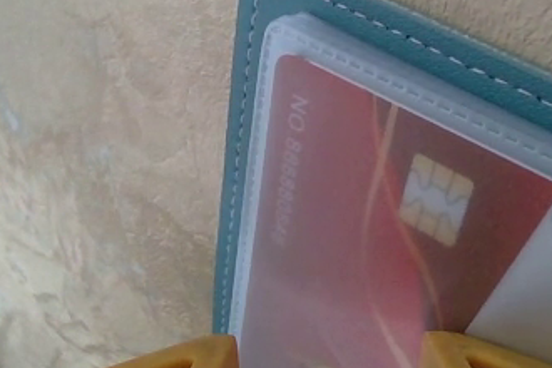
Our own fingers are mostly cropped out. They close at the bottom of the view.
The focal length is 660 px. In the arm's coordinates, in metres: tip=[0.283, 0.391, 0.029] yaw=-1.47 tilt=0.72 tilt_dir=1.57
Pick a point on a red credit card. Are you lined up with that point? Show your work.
Red credit card: at (367, 281)
Going straight down, the gripper lands at: (368, 334)
Offset right in the picture: about 0.000 m
Offset up in the picture: about 0.009 m
Picture right, in the arm's axes = (cos(yaw), sin(yaw)) = (cos(-1.47), sin(-1.47)) = (0.101, -0.995)
Picture up, in the arm's axes = (-sin(yaw), cos(yaw)) = (0.995, 0.101)
Move = offset right * picture right + offset up * picture up = 0.000 * (0.101, -0.995) + 0.009 * (0.995, 0.101) = (0.009, 0.001) m
Target = tip + move = (0.283, 0.391) + (0.009, 0.001) = (0.292, 0.392) m
Length of the move = sqrt(0.009^2 + 0.001^2) = 0.009 m
Lined up (within 0.02 m)? 0.009 < 0.02, so yes
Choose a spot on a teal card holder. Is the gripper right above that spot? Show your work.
Teal card holder: at (246, 131)
Going straight down, the gripper lands at: (368, 334)
Offset right in the picture: about -0.028 m
Offset up in the picture: about 0.025 m
Picture right, in the arm's axes = (cos(yaw), sin(yaw)) = (cos(-1.47), sin(-1.47)) = (0.101, -0.995)
Picture up, in the arm's axes = (-sin(yaw), cos(yaw)) = (0.995, 0.101)
Move = offset right * picture right + offset up * picture up = -0.028 * (0.101, -0.995) + 0.025 * (0.995, 0.101) = (0.022, 0.030) m
Target = tip + move = (0.283, 0.391) + (0.022, 0.030) = (0.305, 0.421) m
Length of the move = sqrt(0.022^2 + 0.030^2) = 0.037 m
Lined up (within 0.02 m)? 0.037 >= 0.02, so no
